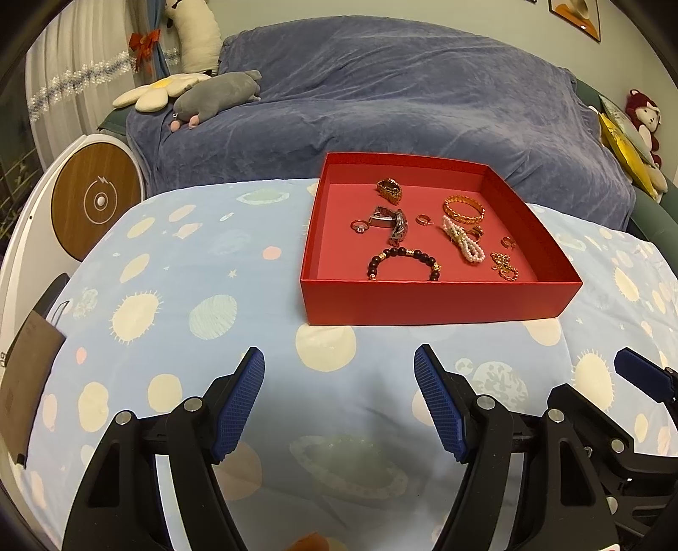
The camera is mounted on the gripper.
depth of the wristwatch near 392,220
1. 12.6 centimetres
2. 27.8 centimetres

2

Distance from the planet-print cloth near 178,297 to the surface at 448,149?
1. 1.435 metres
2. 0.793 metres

2

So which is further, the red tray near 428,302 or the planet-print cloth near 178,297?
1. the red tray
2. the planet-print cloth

2

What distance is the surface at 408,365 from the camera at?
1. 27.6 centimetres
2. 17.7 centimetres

2

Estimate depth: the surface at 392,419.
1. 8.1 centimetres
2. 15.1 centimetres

2

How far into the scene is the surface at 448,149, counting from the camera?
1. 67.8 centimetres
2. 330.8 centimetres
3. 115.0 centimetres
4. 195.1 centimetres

1

